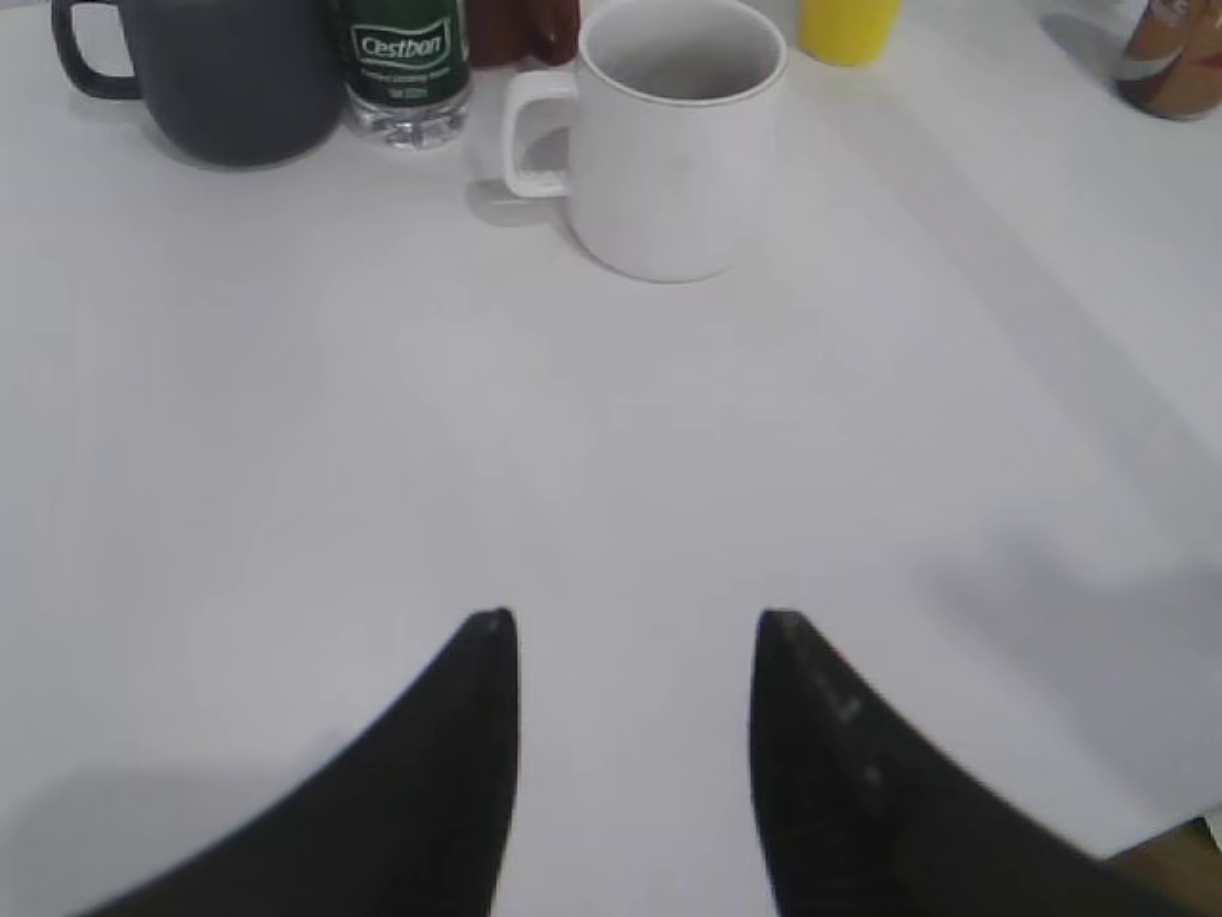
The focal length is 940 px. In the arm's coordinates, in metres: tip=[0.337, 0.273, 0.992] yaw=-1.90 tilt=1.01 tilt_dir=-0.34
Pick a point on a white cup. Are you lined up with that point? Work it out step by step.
White cup: pixel (676, 85)
Spot straight below the gripper: below the picture
Offset right in the picture ≈ 0.028 m
Offset up in the picture ≈ 0.326 m
Picture right, in the arm's axes = (cos(yaw), sin(yaw)) = (cos(-1.90), sin(-1.90)) = (-0.323, -0.946)
Picture up, in the arm's axes = (-sin(yaw), cos(yaw)) = (0.946, -0.323)
Move = offset right × picture right + offset up × picture up = 0.028 × (-0.323, -0.946) + 0.326 × (0.946, -0.323) = (0.299, -0.132) m
New position = tip + move = (0.337, 0.273) + (0.299, -0.132) = (0.636, 0.141) m
Length of the move = √(0.299² + (-0.132)²) = 0.327 m
Lined up (within 0.02 m)? 0.327 ≥ 0.02, so no
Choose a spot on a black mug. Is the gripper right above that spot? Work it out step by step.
Black mug: pixel (239, 81)
Spot straight below the gripper: below the picture
Offset right in the picture ≈ -0.159 m
Offset up in the picture ≈ 0.309 m
Picture right, in the arm's axes = (cos(yaw), sin(yaw)) = (cos(-1.90), sin(-1.90)) = (-0.323, -0.946)
Picture up, in the arm's axes = (-sin(yaw), cos(yaw)) = (0.946, -0.323)
Move = offset right × picture right + offset up × picture up = -0.159 × (-0.323, -0.946) + 0.309 × (0.946, -0.323) = (0.344, 0.051) m
New position = tip + move = (0.337, 0.273) + (0.344, 0.051) = (0.681, 0.324) m
Length of the move = √(0.344² + 0.051²) = 0.348 m
Lined up (within 0.02 m)? 0.348 ≥ 0.02, so no
